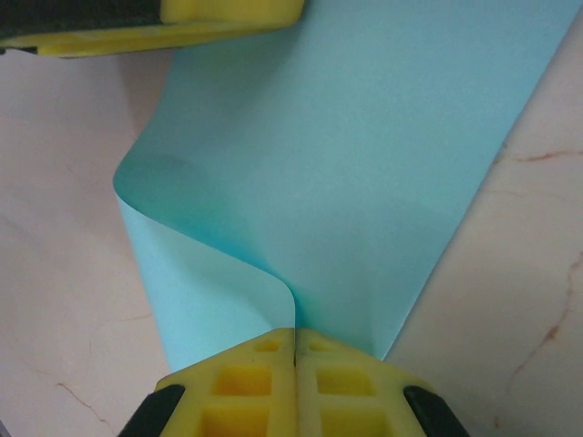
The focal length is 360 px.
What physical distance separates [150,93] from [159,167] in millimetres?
26

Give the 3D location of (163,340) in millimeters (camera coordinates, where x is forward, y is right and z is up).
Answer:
(125, -44, -43)

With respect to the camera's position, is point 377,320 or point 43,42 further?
point 377,320

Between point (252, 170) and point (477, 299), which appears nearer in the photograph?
point (477, 299)

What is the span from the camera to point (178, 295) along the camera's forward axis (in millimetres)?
115

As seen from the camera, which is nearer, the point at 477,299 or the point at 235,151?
the point at 477,299

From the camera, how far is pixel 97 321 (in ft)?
0.491

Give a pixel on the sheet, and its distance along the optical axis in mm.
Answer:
[364,164], 85 mm

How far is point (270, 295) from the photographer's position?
0.098 metres

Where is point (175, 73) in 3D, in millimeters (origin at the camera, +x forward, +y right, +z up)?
(114, -37, 47)

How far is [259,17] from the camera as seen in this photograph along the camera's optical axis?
0.239 feet

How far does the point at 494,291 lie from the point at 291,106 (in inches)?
2.53

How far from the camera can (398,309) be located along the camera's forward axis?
0.084m

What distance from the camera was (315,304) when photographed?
0.310ft

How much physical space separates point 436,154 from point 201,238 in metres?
0.071

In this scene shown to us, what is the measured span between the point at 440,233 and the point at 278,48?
62 millimetres

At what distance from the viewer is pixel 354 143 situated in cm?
8.6

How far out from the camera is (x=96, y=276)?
0.147m
